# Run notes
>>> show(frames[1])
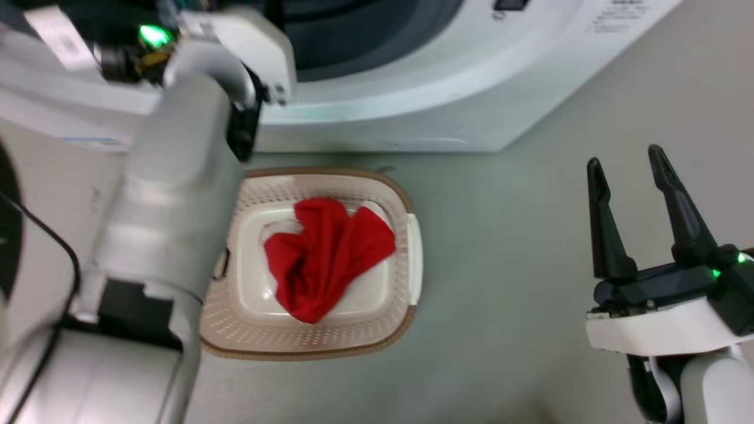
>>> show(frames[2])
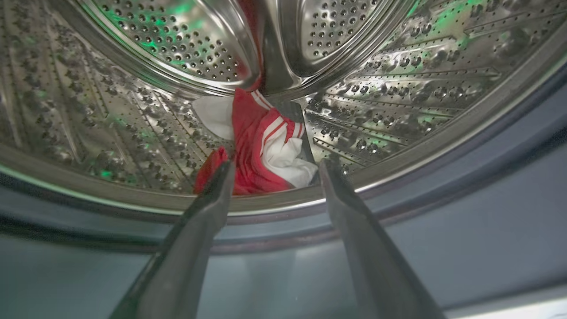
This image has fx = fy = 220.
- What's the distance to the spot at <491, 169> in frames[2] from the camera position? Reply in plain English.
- 120 millimetres or so.
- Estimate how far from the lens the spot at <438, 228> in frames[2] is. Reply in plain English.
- That's 131 millimetres.
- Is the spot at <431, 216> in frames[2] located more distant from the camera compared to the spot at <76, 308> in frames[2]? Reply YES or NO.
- YES
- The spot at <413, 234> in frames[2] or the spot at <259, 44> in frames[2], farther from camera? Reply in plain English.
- Probably the spot at <259, 44> in frames[2].
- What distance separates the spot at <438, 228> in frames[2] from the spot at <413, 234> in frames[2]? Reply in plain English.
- Roughly 15 millimetres in a straight line.
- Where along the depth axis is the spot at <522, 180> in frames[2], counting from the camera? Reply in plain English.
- Approximately 107 millimetres.
